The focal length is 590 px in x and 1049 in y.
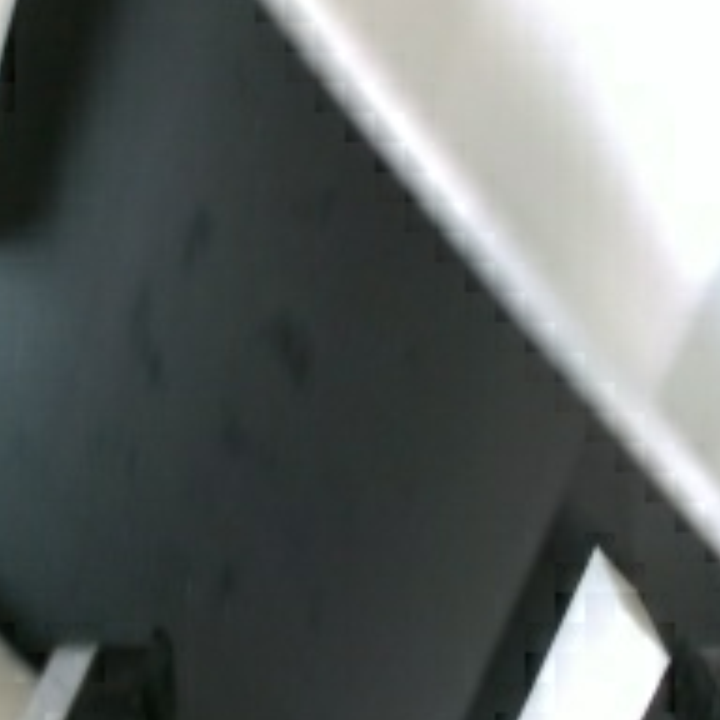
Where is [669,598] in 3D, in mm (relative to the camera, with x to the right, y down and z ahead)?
(127, 55, 240)

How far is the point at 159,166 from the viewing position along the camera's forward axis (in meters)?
0.220

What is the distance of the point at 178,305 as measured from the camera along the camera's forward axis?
0.746 feet

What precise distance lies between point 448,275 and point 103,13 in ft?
0.438

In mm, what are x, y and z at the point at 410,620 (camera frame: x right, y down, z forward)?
(21, 61, 244)

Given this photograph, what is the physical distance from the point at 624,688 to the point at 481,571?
57mm

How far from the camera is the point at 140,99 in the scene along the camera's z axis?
21.7 cm

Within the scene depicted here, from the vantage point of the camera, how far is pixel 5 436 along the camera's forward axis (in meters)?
0.237

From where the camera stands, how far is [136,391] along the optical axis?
0.233 m

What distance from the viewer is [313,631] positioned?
0.246 metres

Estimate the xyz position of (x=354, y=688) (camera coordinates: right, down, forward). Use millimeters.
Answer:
(-2, 78, 250)

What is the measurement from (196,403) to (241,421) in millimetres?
18

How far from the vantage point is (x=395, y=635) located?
246 mm

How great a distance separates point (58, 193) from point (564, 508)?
20.5 cm

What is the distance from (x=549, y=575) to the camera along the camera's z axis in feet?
0.787

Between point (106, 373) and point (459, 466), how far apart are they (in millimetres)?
138

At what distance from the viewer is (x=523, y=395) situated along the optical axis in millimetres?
229

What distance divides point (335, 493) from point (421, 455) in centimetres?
3.6
